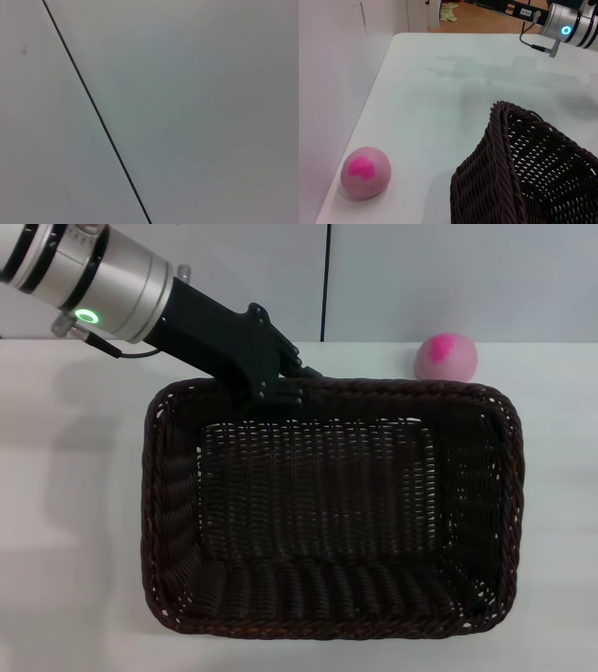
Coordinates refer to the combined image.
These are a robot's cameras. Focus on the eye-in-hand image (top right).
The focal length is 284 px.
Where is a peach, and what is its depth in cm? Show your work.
Location: (365, 172)
Opposite edges: (365, 147), (365, 197)
Apparent size = 197 - 147 = 50 px
Actual size ~ 6.4 cm
Depth = focal length * actual size / apparent size = 284 * 6.4 / 50 = 36.4 cm
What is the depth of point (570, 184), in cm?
36.0
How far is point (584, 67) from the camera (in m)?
0.640
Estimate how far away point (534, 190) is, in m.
0.392
